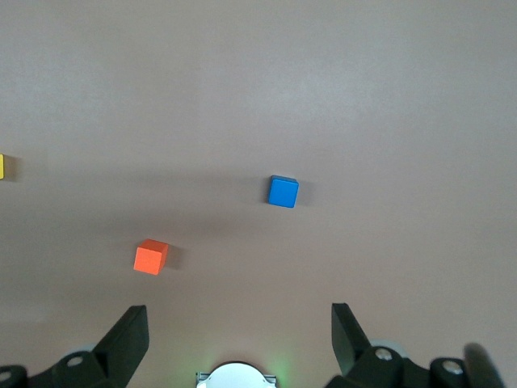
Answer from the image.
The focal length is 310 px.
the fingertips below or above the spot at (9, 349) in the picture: above
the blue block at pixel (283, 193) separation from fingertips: 434 mm
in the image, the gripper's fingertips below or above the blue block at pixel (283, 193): below
